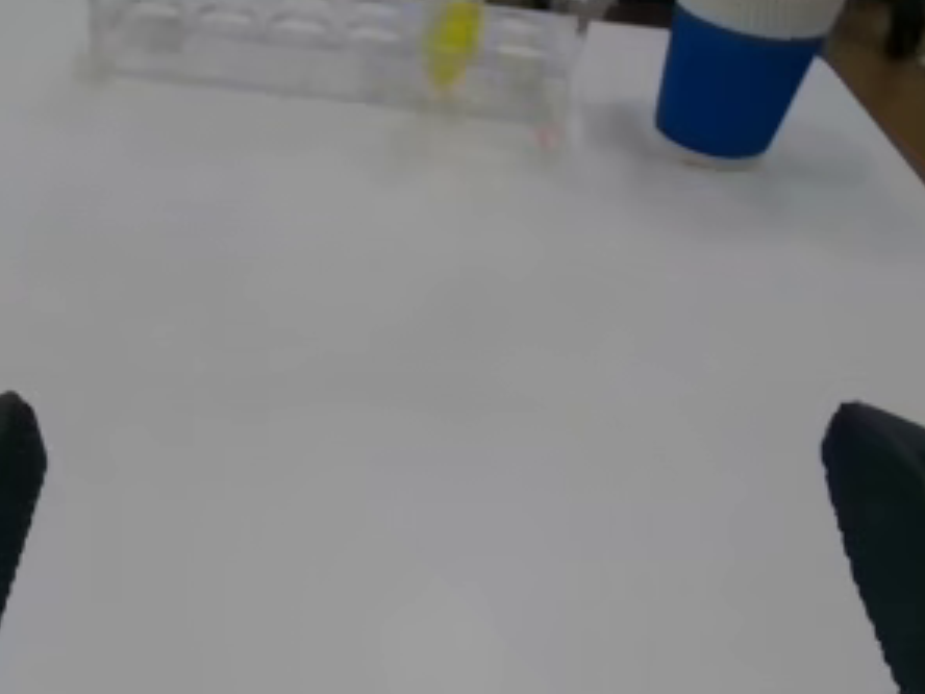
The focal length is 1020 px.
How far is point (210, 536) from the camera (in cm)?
29.1
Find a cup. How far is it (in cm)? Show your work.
Position in the image: (757, 7)
Edge pixels: (671, 37), (810, 61)
Size in the image = √((810 − 671)² + (61 − 37)²) = 141 px
Physical size ≈ 6.3 cm
Depth = focal length × physical size / size in the image = 1020 × 6.3 / 141 = 45.6 cm
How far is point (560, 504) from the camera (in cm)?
31.5
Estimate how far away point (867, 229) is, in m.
0.466
